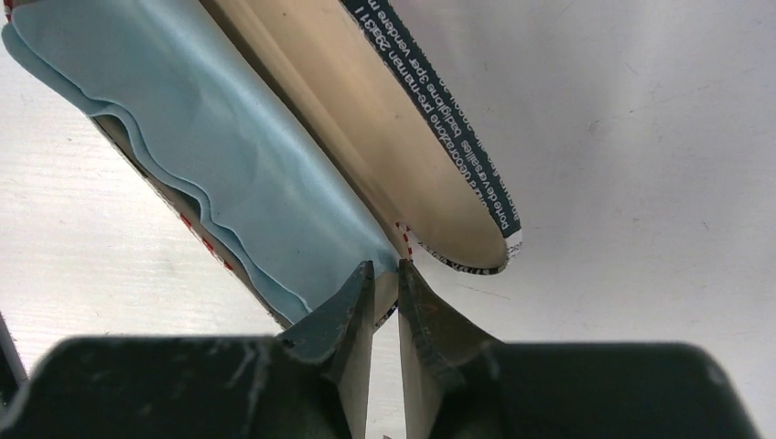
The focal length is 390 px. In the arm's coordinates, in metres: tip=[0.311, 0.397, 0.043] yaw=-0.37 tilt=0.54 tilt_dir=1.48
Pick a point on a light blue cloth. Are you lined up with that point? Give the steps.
Light blue cloth: at (138, 58)
Where the gripper would land: (382, 276)
Error right in the picture ≈ -0.075 m
Error up in the picture ≈ 0.078 m
Picture right, in the arm's axes = (cos(yaw), sin(yaw)) = (cos(-0.37), sin(-0.37)) = (0.932, -0.362)
Picture up, in the arm's axes = (-sin(yaw), cos(yaw)) = (0.362, 0.932)
Move = error right × picture right + error up × picture up = -0.075 × (0.932, -0.362) + 0.078 × (0.362, 0.932) = (-0.042, 0.100) m
Goal = tip + move = (0.311, 0.397) + (-0.042, 0.100) = (0.269, 0.497) m
Distance to move = √((-0.042)² + 0.100²) = 0.108 m
Lined up (within 0.02 m)? 0.108 ≥ 0.02, so no
